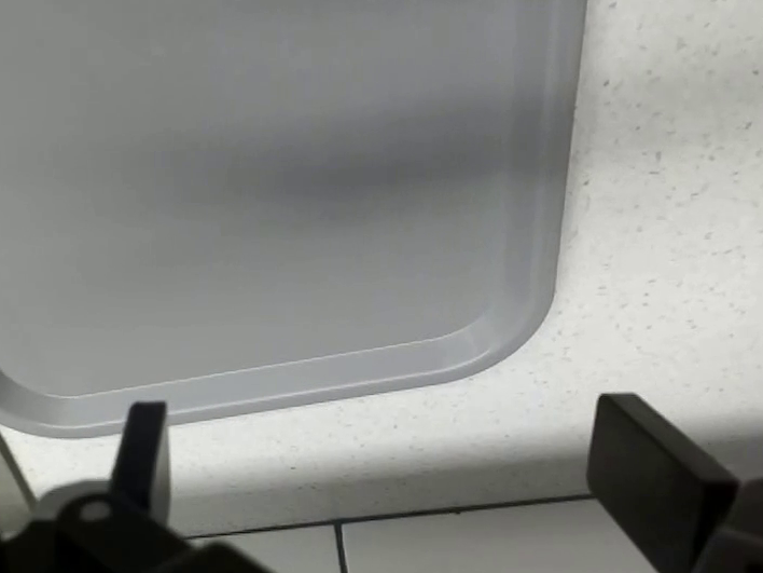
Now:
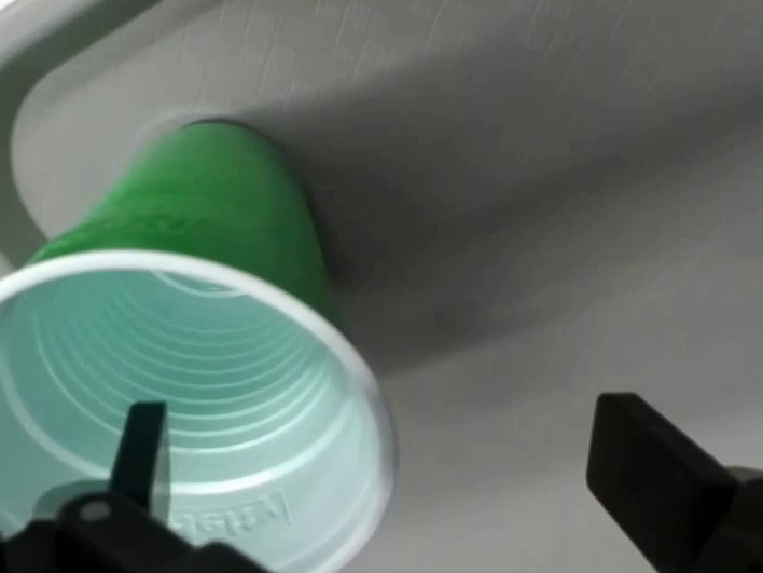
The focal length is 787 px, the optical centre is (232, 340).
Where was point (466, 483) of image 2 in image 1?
[46, 122]
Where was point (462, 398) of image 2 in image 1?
[42, 19]
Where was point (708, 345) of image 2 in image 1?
[267, 14]
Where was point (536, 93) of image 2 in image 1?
out of view
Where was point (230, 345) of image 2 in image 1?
out of view
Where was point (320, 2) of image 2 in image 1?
out of view
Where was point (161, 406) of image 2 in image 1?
on the gripper
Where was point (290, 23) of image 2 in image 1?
out of view
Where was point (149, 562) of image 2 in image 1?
on the gripper
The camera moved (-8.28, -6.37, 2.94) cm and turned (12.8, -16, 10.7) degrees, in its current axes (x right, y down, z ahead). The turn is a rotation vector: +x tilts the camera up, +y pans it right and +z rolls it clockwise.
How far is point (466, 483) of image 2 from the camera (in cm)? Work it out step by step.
In image 1: (46, 122)
Lens distortion: small
Corrected for the turn = (46, 122) rotated by (-12.8, 16, -10.7) degrees = (252, 323)
Disparity in x = 252 - 466 = -214 px
Pixels from centre = 252 - 232 = 20 px
Depth = (focal length * move right - pixels from centre * move ahead) / disparity = (787 * (-8.28) - 20 * 2.94) / (-214) = (-6516.36 - 58.8) / (-214) = -6575.16 / (-214) = 30.7 cm
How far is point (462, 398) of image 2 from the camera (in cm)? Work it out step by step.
In image 1: (42, 19)
Lens distortion: small
Corrected for the turn = (42, 19) rotated by (-12.8, 16, -10.7) degrees = (234, 234)
Disparity in x = 234 - 462 = -228 px
Pixels from centre = 234 - 232 = 2 px
Depth = (focal length * move right - pixels from centre * move ahead) / disparity = (787 * (-8.28) - 2 * 2.94) / (-228) = (-6516.36 - 5.88) / (-228) = -6522.24 / (-228) = 28.6 cm
